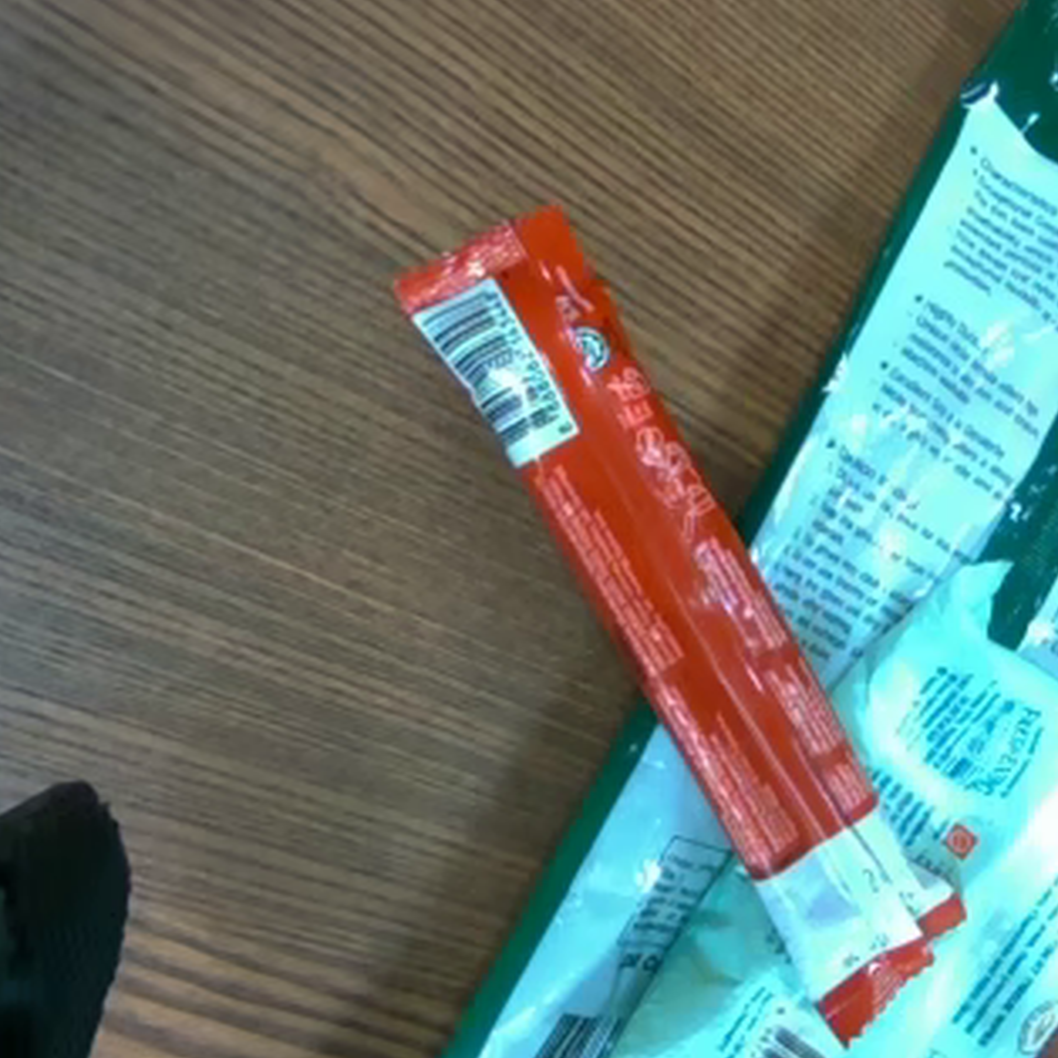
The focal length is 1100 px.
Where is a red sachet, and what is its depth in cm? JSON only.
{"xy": [662, 608], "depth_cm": 19.1}
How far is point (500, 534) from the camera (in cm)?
20.2
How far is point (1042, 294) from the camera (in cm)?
22.7
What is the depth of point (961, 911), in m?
0.199
